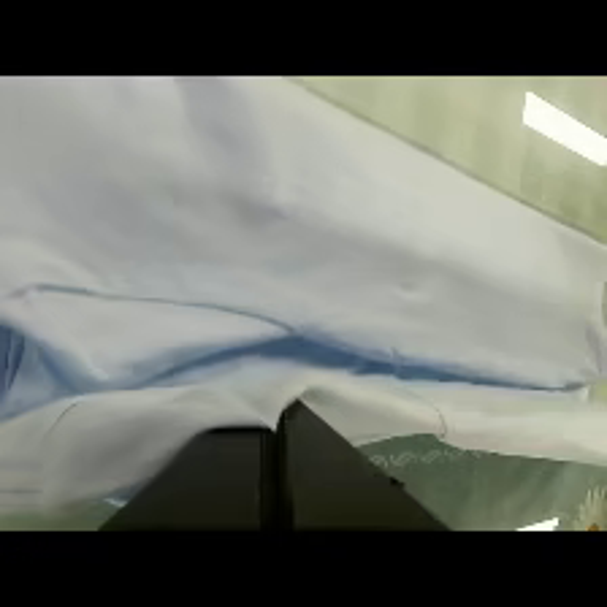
> Let me know the depth of pixel (383, 307).
A) 17 inches
B) 29 inches
A
> Find the depth of pixel (564, 158).
A) 10 inches
B) 23 inches
C) 15 inches
B
> For this image, determine the depth of pixel (323, 161).
A) 4 inches
B) 15 inches
C) 8 inches
B
